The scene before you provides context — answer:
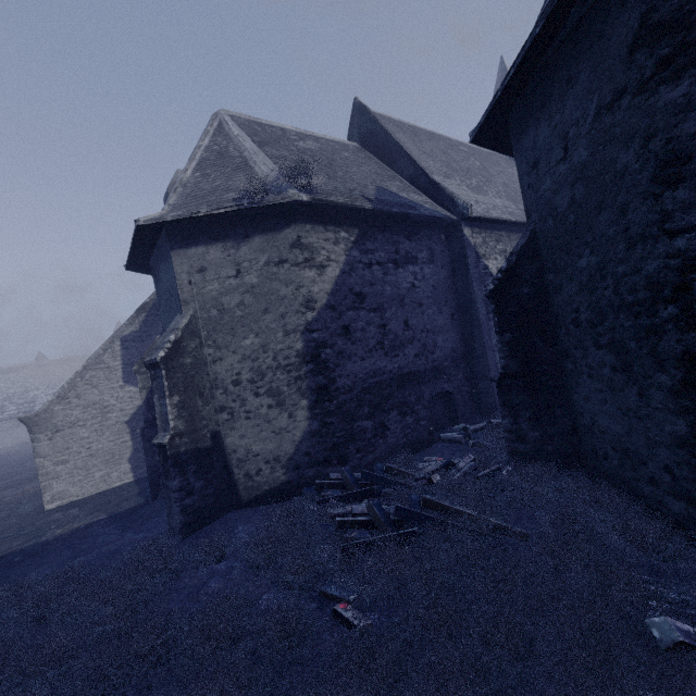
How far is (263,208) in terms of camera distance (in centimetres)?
855

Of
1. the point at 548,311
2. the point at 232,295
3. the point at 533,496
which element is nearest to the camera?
the point at 533,496

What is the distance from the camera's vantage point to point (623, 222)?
4.52 metres

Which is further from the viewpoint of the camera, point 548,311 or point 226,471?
point 226,471

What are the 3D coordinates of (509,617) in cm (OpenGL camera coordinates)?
(178, -296, -383)

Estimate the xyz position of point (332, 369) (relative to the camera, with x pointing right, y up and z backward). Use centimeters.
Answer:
(-39, -53, -865)

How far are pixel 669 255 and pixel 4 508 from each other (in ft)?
66.2

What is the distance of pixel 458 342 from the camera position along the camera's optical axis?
39.5ft

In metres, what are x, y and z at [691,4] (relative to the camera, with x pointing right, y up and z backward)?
(3.38, 3.38, -3.43)

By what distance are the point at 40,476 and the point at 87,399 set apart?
2.80m

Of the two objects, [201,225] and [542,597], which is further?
[201,225]

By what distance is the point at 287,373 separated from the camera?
8.59m

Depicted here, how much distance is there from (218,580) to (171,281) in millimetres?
6999

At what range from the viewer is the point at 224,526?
7941 mm

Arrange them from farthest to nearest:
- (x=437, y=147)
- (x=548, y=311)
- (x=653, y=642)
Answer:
(x=437, y=147)
(x=548, y=311)
(x=653, y=642)

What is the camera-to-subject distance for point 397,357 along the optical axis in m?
10.1

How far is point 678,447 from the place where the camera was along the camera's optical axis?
14.3 ft

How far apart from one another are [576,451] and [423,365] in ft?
15.6

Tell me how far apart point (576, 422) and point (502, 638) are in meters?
4.32

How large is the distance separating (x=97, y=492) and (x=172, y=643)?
35.9 feet

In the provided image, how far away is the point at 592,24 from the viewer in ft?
14.5

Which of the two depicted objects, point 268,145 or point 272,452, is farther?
point 268,145

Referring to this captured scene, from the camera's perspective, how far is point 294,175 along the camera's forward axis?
26.4 ft
